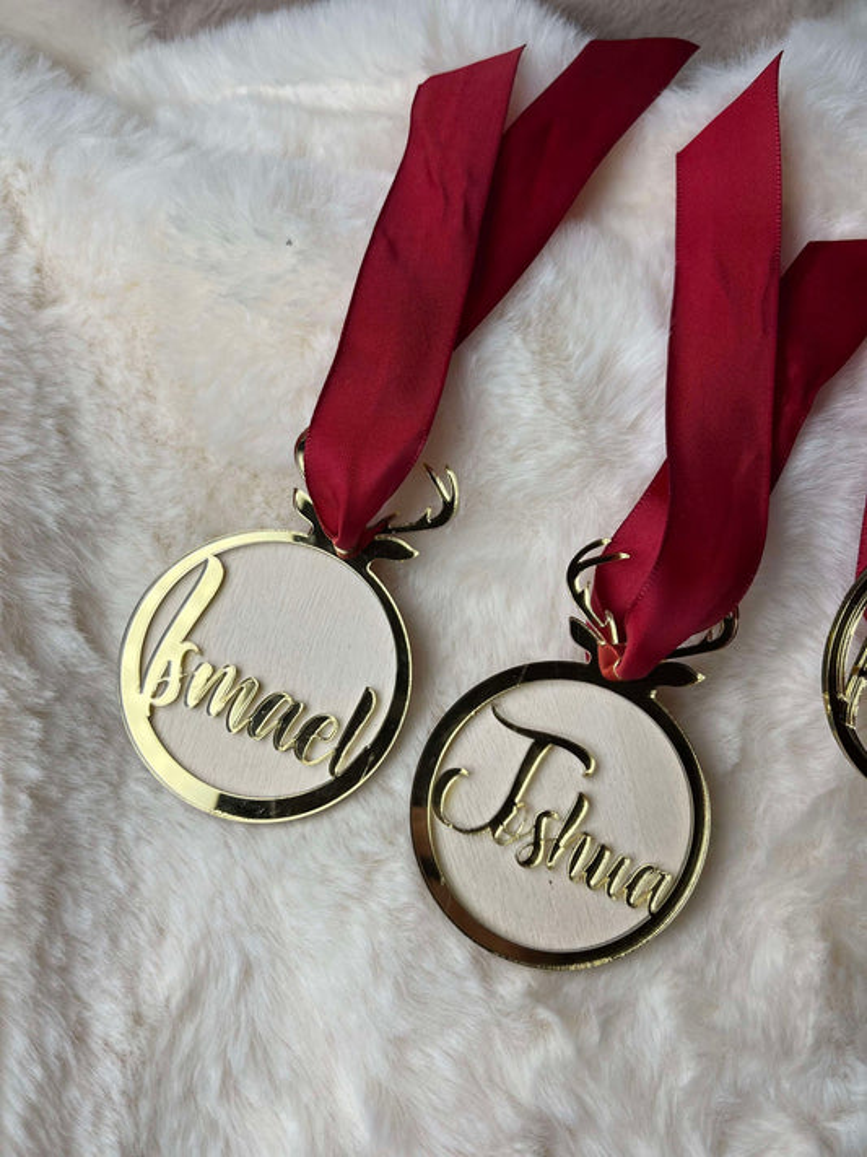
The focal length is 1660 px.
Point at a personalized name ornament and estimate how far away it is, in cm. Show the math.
Location: (309, 599)
Edges: (199, 807), (589, 46)
Size in the image = sqrt((589 - 199)^2 + (807 - 46)^2) = 855 px
Physical size ≈ 20.3 cm
Distance from the camera = focal length * physical size / size in the image = 1660 * 20.3 / 855 = 39.4 cm
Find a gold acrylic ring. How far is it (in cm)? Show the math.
Location: (426, 843)
Edges: (466, 694), (644, 941)
Size in the image = sqrt((644 - 466)^2 + (941 - 694)^2) = 304 px
Physical size ≈ 7.0 cm
Distance from the camera = focal length * physical size / size in the image = 1660 * 7.0 / 304 = 38.2 cm
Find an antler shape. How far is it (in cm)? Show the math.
Location: (586, 591)
Edges: (588, 544), (601, 641)
Size in the image = sqrt((601 - 588)^2 + (641 - 544)^2) = 98 px
Physical size ≈ 2.3 cm
Distance from the camera = focal length * physical size / size in the image = 1660 * 2.3 / 98 = 39.0 cm
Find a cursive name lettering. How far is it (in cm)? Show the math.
Location: (246, 692)
Edges: (161, 638), (365, 757)
Size in the image = sqrt((365 - 161)^2 + (757 - 638)^2) = 236 px
Physical size ≈ 5.5 cm
Distance from the camera = focal length * physical size / size in the image = 1660 * 5.5 / 236 = 38.7 cm
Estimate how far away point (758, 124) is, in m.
0.40
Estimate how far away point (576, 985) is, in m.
0.38
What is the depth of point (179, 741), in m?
0.39
